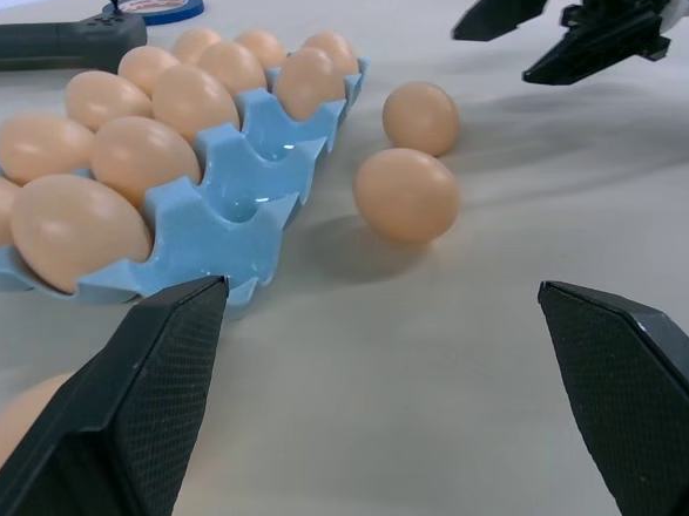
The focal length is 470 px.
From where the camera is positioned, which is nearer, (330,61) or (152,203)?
(152,203)

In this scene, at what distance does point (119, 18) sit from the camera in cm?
39.7

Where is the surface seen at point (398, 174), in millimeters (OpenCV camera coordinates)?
(22, -34, 191)

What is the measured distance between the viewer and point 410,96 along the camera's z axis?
0.824 feet

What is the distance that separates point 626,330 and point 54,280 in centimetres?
17.6

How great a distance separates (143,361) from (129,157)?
5.50 inches

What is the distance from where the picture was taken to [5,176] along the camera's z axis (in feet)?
0.650

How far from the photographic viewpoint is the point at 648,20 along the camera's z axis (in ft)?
0.824

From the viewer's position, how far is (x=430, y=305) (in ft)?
0.594

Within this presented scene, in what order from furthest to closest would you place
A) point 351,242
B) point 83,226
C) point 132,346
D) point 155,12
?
1. point 155,12
2. point 351,242
3. point 83,226
4. point 132,346

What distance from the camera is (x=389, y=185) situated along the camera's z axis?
19.2 centimetres

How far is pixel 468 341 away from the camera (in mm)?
165

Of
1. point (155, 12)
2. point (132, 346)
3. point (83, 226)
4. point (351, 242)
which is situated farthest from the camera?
point (155, 12)

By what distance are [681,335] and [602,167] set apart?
0.213 m

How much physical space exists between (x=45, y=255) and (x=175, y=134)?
6.9 cm

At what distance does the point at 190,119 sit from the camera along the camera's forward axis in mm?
219

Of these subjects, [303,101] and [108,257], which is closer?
[108,257]

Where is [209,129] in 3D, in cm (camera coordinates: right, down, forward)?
(-6.1, -5.8, 21.2)

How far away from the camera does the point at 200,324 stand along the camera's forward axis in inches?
3.40

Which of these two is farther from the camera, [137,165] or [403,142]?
[403,142]

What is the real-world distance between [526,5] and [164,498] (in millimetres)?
350

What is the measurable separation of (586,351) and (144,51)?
0.857 feet

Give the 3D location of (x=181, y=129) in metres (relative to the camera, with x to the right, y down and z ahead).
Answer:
(-0.076, -0.060, 0.218)
